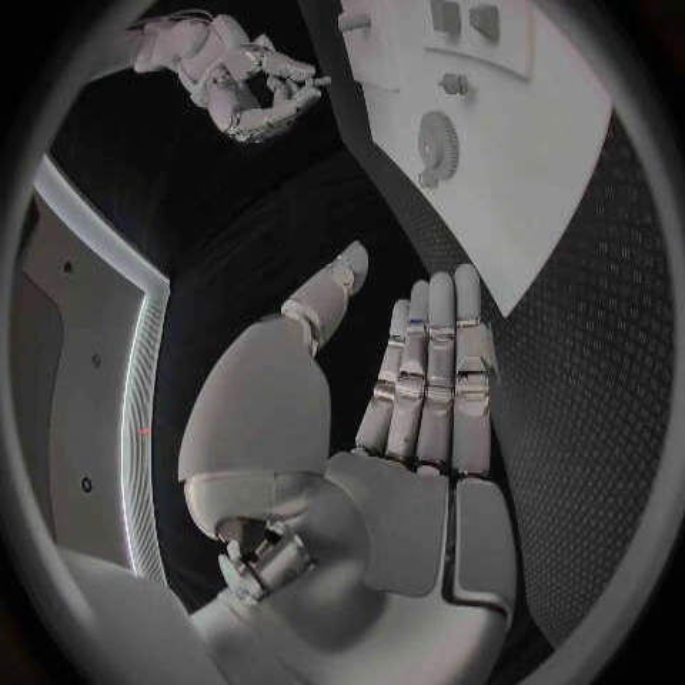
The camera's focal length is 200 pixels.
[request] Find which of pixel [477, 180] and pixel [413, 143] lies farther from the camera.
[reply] pixel [413, 143]
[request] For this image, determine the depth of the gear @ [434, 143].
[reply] 6 inches
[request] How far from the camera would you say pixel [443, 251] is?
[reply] 11 inches
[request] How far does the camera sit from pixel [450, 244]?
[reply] 9 inches
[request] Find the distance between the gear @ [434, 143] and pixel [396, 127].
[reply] 5 inches
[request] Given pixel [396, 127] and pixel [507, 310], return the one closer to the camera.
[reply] pixel [507, 310]
